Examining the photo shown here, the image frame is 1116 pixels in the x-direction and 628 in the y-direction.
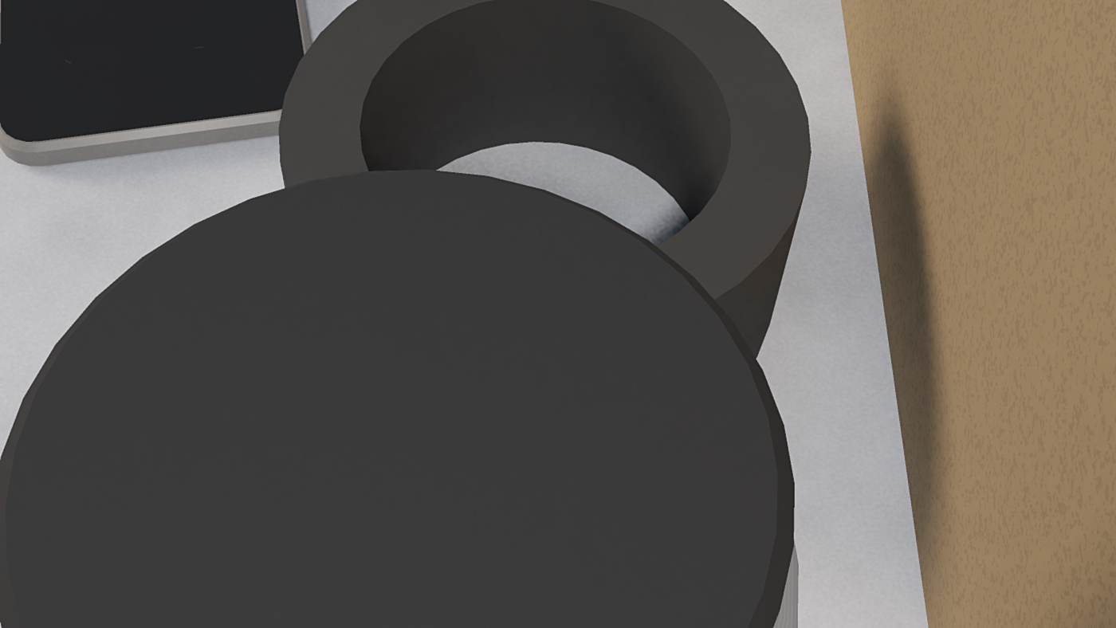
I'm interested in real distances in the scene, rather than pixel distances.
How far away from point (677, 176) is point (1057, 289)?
0.435 feet

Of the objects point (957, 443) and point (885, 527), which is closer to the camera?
point (957, 443)

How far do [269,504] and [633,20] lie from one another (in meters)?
0.203

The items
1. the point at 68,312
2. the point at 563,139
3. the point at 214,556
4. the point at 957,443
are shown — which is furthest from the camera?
the point at 563,139

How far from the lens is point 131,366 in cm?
14.6

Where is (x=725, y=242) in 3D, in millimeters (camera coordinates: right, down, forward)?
(32, -14, 280)

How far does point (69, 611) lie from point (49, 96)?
0.246 m

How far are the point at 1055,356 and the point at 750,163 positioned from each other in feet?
0.288

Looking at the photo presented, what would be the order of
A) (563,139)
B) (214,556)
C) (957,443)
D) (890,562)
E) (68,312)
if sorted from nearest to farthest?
(214,556) < (957,443) < (890,562) < (68,312) < (563,139)

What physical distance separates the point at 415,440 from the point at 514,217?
0.030 m

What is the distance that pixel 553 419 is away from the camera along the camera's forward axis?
0.144 meters

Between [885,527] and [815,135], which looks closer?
[885,527]

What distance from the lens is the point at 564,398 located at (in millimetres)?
146

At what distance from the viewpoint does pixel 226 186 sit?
0.346m

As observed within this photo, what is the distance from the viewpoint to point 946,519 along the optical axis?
27.7 centimetres

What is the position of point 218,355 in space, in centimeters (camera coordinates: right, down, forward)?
(-3.5, 0.4, 14.7)

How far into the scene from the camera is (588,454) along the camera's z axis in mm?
142

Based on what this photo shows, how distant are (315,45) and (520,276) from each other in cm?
16.9

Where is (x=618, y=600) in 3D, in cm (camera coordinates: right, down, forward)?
(0.6, 2.6, 13.3)

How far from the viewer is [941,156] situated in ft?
0.945

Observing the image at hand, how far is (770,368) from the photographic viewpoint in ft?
1.054

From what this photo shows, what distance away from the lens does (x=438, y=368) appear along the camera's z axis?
147 mm
